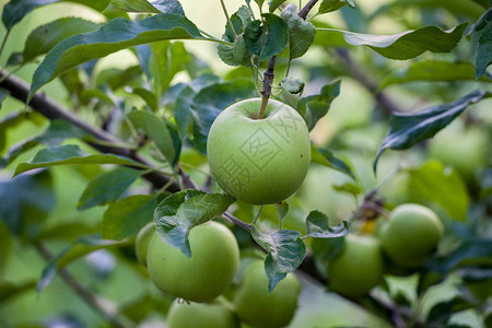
Teleop here, how wide is the green apple at <259, 151> so I can set the jaws? Tell me briefly.
=> 7.0 centimetres or so.
